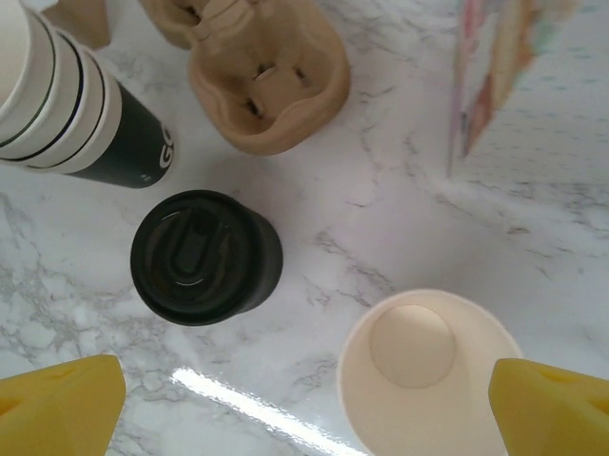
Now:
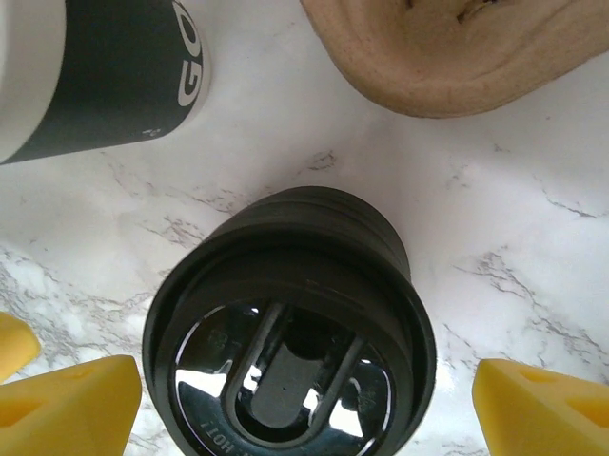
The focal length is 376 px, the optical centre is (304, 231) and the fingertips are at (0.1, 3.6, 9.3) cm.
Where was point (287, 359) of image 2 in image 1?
[192, 235]
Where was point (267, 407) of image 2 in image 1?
[183, 260]
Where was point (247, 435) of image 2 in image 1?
[174, 275]
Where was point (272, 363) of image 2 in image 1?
[186, 238]
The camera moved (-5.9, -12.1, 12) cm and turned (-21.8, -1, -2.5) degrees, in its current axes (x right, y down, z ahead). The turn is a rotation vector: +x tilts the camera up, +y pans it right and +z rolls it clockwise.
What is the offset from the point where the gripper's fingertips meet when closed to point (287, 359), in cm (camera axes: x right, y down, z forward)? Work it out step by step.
Same point in image 1: (192, 235)
Lens distortion: small
Corrected for the turn = (192, 235) rotated by (21.8, 1, 2.5) degrees = (194, 80)
Shift in y = 80 - 359 = -279 px
Pixels from centre = 80 - 231 = -151 px
Depth = (focal length · move down - pixels from centre · move ahead) / shift = (376 · (-12.1) - (-151) · 12) / (-279) = (-4549.6 - (-1812)) / (-279) = -2737.6 / (-279) = 9.8 cm
Right of the camera = (x - centre x) · depth / focal length = (287 - 304) · 9.8 / 376 = -0.4 cm
Down from the camera = (y - centre y) · depth / focal length = (359 - 231) · 9.8 / 376 = 3.3 cm
From the fingertips = (right, down, depth) - fingertips = (-0.4, 3.3, 9.8) - (0.1, 3.6, 9.3) = (-0.5, -0.3, 0.5) cm
Between the fingers? maybe
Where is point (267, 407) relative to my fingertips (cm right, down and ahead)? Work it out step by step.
Same point in image 1: (183, 260)
Lens distortion: small
Corrected for the turn = (183, 260) rotated by (21.8, 1, 2.5) degrees = (187, 108)
Shift in y = 108 - 407 = -299 px
Pixels from centre = 108 - 231 = -123 px
Depth = (focal length · move down - pixels from centre · move ahead) / shift = (376 · (-12.1) - (-123) · 12) / (-299) = (-4549.6 - (-1476)) / (-299) = -3073.6 / (-299) = 10.3 cm
Right of the camera = (x - centre x) · depth / focal length = (267 - 304) · 10.3 / 376 = -1.0 cm
Down from the camera = (y - centre y) · depth / focal length = (407 - 231) · 10.3 / 376 = 4.8 cm
From the fingertips = (right, down, depth) - fingertips = (-1.0, 4.8, 10.3) - (0.1, 3.6, 9.3) = (-1.1, 1.2, 1.0) cm
Between the fingers? maybe
